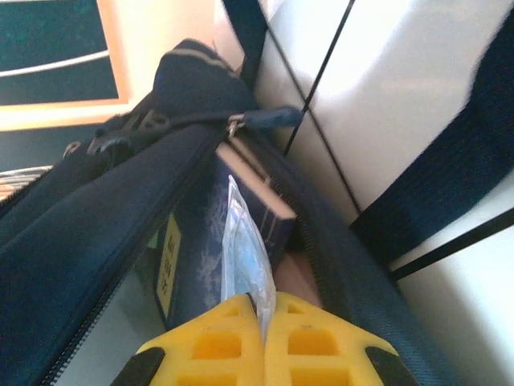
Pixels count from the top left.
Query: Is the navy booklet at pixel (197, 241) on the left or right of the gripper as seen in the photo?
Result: Left
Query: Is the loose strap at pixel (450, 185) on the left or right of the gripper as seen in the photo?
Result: Right
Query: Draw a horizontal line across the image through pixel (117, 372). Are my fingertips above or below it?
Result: Above
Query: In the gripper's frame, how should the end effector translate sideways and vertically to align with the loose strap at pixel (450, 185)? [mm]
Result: 58 mm to the right, then 32 mm up
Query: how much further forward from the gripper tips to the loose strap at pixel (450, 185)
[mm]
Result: 21 mm
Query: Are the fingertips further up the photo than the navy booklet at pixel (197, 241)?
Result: No
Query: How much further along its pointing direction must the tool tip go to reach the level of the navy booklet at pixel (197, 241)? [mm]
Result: 96 mm
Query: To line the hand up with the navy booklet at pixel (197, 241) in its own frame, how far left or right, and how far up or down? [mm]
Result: 39 mm to the left, then 41 mm down
